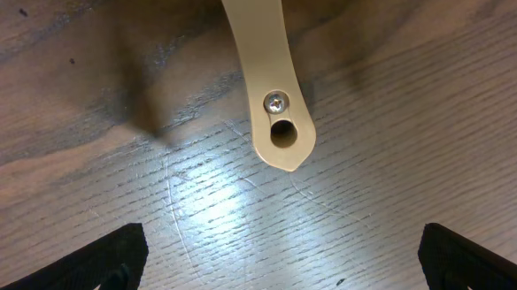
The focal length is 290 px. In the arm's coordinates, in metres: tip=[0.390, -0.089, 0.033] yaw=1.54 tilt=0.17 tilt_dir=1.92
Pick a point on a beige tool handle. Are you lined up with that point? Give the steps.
Beige tool handle: pixel (284, 135)
Going straight down, the gripper lands at: (266, 183)
Error right in the image ≈ 0.007 m
Error up in the image ≈ 0.028 m
Image right, in the arm's axes = (cos(yaw), sin(yaw)) = (cos(1.54), sin(1.54)) = (0.031, 1.000)
Image up, in the arm's axes = (-sin(yaw), cos(yaw)) = (-1.000, 0.031)
Move = error right × image right + error up × image up = 0.007 × (0.031, 1.000) + 0.028 × (-1.000, 0.031) = (-0.028, 0.008) m
Target = tip + move = (0.390, -0.089) + (-0.028, 0.008) = (0.362, -0.081) m
Length of the move = √((-0.028)² + 0.008²) = 0.029 m
Lined up (within 0.02 m)? 0.029 ≥ 0.02, so no
